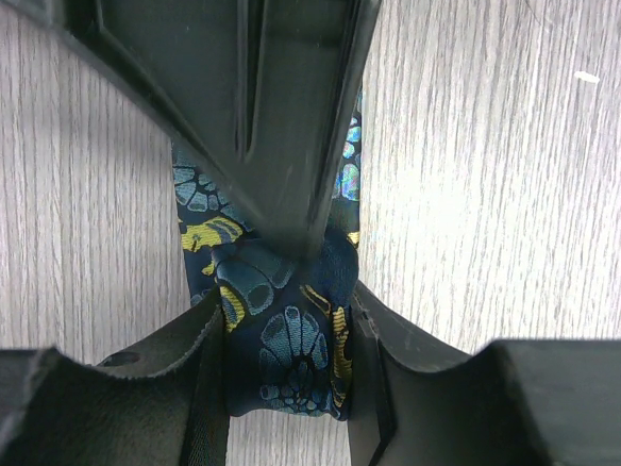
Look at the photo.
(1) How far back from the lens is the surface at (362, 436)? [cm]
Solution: roughly 9.6 cm
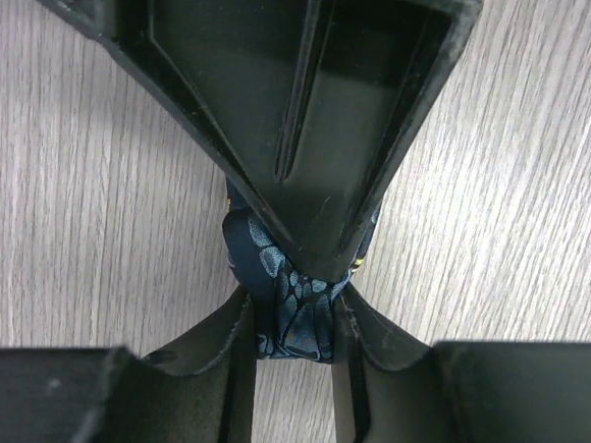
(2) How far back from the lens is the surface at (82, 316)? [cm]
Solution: roughly 16.3 cm
